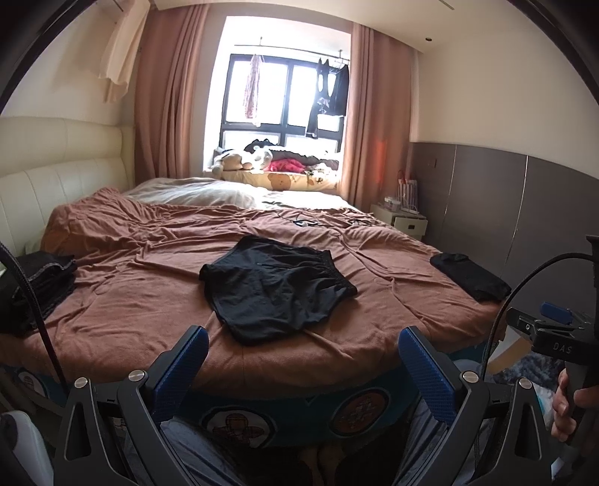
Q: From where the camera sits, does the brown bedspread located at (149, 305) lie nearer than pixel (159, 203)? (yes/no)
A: Yes
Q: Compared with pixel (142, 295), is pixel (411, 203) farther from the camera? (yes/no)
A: Yes
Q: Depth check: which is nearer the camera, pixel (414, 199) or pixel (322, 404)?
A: Pixel (322, 404)
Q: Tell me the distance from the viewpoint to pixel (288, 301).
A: 45.1 cm
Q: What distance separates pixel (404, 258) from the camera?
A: 81.3 cm
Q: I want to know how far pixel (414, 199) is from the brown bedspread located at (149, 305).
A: 214.7 cm
